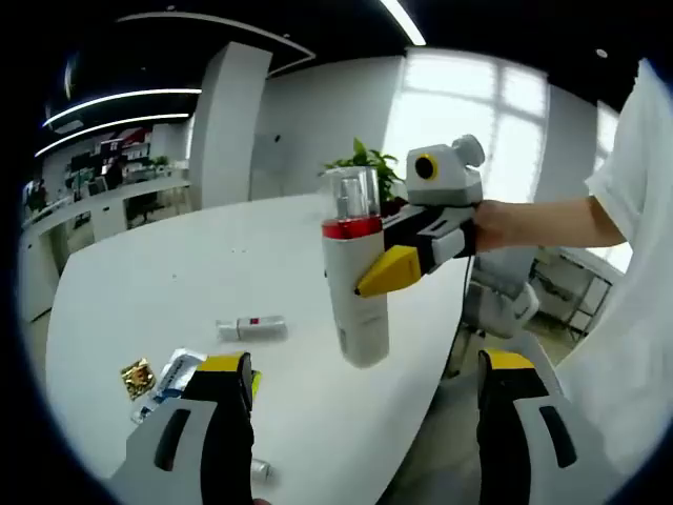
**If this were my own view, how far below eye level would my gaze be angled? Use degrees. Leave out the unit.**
24

